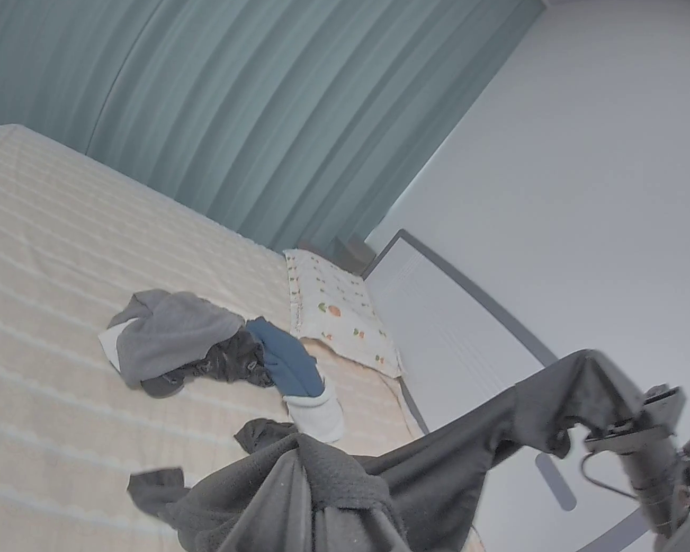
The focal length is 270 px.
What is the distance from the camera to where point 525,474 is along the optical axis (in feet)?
1.653

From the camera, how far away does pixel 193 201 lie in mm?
1371

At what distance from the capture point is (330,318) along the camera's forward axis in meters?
0.868

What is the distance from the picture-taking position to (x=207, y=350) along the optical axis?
17.15 inches

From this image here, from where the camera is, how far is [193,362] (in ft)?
1.398

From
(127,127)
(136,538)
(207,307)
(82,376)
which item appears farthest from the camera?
(127,127)

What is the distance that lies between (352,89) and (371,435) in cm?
158.1

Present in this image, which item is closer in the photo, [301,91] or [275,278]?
[275,278]

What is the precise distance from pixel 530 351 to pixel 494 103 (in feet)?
4.587

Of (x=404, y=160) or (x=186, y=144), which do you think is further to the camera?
(x=404, y=160)

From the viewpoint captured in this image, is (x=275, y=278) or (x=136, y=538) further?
(x=275, y=278)

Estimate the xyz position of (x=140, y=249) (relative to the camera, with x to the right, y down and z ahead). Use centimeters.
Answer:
(-55.8, -8.8, 63.6)

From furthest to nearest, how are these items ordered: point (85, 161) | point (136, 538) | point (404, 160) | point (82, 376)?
point (404, 160) → point (85, 161) → point (82, 376) → point (136, 538)

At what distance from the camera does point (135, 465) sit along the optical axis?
0.809 feet

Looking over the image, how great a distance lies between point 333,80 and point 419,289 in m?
1.149

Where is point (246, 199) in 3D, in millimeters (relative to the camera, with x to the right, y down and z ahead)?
(-541, -437, 1464)

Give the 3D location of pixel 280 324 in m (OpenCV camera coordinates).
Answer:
(-0.192, 0.144, 0.801)

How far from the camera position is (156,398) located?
13.93 inches

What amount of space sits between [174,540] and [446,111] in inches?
80.91

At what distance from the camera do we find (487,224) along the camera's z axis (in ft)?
3.437

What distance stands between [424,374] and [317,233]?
1131 millimetres

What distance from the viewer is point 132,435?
0.277 meters

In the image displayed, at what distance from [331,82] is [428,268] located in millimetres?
1075
